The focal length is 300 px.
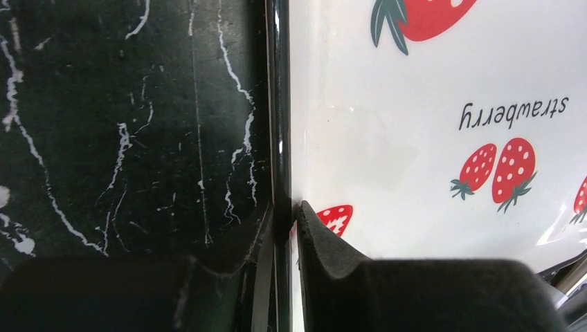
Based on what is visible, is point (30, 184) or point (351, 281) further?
point (30, 184)

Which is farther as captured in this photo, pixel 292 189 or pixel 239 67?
pixel 292 189

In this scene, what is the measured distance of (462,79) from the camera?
0.17 metres

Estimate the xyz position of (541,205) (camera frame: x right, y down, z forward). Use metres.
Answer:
(0.226, 0.032, 0.264)

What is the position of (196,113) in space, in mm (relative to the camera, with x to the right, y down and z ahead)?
(-37, -22, 120)

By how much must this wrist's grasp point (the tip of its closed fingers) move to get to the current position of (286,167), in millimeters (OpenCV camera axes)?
(1, -20, -10)

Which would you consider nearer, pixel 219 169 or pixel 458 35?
pixel 219 169

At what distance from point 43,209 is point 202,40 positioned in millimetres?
88

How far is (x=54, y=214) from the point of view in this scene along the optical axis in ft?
0.37

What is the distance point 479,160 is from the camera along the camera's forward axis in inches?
7.99

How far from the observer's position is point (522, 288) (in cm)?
3.3

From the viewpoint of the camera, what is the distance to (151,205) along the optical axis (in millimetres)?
128

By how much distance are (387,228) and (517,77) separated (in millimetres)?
126

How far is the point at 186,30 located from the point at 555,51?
0.743 feet

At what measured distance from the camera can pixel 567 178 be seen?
26.4 centimetres

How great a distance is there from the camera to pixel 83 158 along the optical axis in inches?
4.36

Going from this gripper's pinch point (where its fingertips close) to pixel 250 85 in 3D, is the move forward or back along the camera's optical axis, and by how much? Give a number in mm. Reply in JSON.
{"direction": "back", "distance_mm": 24}

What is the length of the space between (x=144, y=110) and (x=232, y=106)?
0.03 meters

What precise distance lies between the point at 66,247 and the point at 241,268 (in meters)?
0.10

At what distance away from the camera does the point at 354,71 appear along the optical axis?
5.45 inches

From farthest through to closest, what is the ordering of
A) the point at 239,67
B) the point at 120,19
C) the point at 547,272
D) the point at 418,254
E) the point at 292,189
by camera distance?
the point at 547,272 > the point at 418,254 > the point at 292,189 > the point at 239,67 > the point at 120,19

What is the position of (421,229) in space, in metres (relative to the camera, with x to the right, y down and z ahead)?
(0.093, 0.042, 0.207)

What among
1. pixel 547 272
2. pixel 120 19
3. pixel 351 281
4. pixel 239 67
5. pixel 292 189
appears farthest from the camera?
pixel 547 272

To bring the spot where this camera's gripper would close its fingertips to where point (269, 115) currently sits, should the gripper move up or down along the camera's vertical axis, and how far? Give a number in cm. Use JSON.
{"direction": "up", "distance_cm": 4.3}

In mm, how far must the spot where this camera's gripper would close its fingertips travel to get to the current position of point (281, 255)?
30

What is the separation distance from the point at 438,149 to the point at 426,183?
0.075 ft

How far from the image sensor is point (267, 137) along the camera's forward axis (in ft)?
0.45
